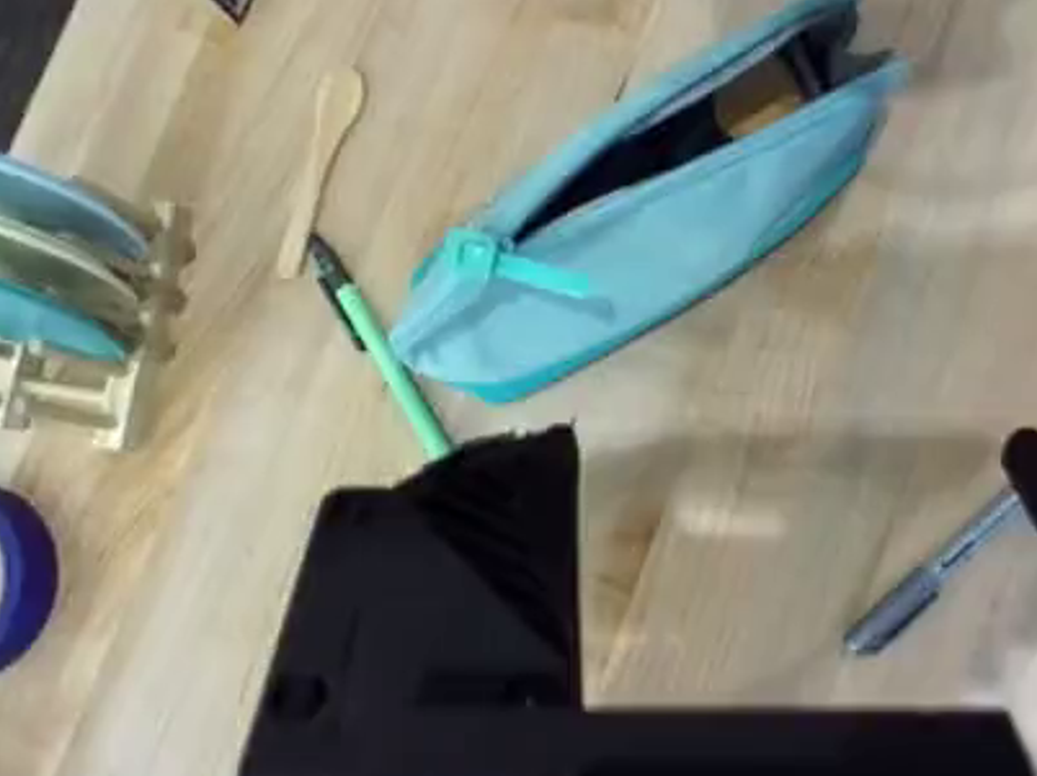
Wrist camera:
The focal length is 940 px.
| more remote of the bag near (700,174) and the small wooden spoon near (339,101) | the small wooden spoon |
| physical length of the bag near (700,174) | 235 millimetres |
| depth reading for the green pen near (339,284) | 453 millimetres |
